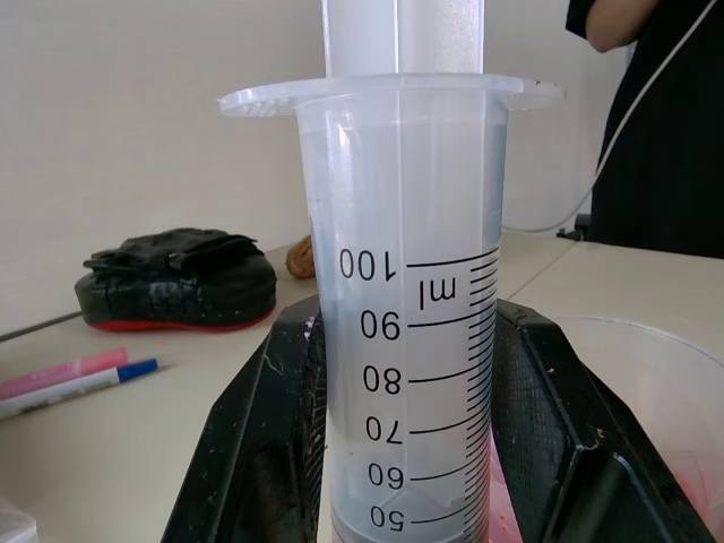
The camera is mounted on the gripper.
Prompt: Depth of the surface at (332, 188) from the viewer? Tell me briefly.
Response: About 7.1 centimeters from the camera.

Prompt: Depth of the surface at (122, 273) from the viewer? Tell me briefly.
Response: About 46.1 centimeters from the camera.

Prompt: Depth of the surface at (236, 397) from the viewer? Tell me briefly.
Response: About 6.5 centimeters from the camera.

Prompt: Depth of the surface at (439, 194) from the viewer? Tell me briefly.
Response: About 6.8 centimeters from the camera.

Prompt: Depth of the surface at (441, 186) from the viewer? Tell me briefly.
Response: About 6.8 centimeters from the camera.

